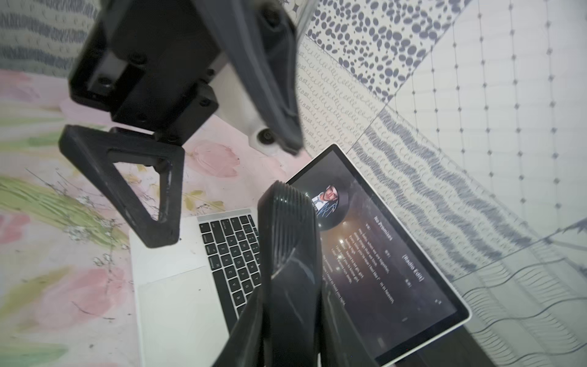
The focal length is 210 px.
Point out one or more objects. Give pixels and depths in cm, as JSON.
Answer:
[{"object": "round portrait", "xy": [329, 198], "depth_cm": 37.3}]

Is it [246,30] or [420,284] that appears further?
[420,284]

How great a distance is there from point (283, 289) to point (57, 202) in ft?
1.239

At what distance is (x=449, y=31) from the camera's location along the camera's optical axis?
45.7 cm

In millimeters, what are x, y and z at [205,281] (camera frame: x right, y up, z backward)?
(-124, -138, -298)

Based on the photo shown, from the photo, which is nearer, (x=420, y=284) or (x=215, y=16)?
(x=215, y=16)

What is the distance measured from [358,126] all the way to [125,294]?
0.620 meters

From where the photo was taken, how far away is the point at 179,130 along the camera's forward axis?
150mm

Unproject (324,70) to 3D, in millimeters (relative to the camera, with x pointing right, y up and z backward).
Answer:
(112, 334, -677)

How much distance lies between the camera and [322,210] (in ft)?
1.222

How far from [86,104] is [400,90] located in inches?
23.96

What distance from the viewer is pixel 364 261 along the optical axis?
0.321 metres

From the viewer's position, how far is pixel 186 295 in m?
0.275

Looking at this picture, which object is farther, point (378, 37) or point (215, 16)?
point (378, 37)

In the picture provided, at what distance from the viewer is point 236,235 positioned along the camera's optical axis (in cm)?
37.1

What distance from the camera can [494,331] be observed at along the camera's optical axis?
47.4cm

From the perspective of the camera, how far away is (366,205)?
1.121ft

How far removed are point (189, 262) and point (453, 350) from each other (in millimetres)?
478
